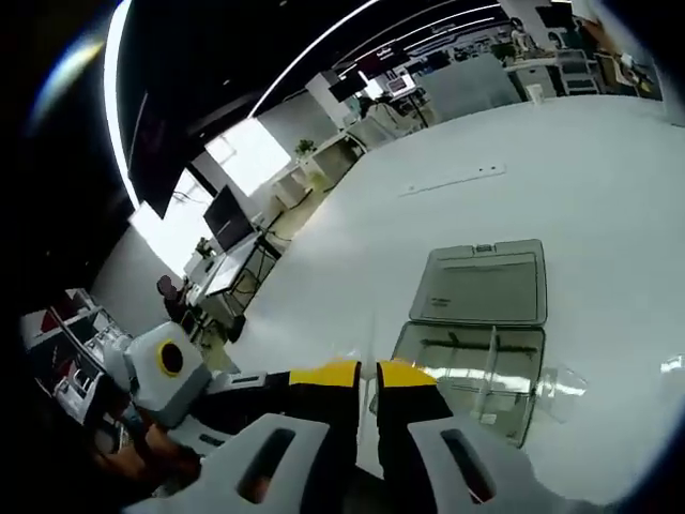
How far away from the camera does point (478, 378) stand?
0.656 ft

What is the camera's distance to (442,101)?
0.852 metres

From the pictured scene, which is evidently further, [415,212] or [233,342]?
[233,342]

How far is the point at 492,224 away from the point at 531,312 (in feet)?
0.652

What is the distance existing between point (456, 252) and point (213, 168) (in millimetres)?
5048

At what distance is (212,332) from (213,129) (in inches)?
161.07

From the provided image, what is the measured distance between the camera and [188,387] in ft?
0.380

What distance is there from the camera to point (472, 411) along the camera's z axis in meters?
0.178

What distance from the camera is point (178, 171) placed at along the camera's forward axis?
1.847ft

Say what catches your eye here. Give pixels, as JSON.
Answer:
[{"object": "clear plastic hinged box", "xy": [476, 332]}, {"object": "white table", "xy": [599, 161]}]

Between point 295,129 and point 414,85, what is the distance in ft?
12.413

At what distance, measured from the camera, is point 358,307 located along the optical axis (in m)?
0.396

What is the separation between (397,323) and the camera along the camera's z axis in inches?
12.74

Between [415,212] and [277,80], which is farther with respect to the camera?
[277,80]

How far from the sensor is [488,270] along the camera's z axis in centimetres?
25.9

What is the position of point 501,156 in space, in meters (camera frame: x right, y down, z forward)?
(0.353, -0.262, 0.443)

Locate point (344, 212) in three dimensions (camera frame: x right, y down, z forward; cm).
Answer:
(-5.6, -16.4, 74.7)

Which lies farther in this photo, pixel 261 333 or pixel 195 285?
pixel 195 285
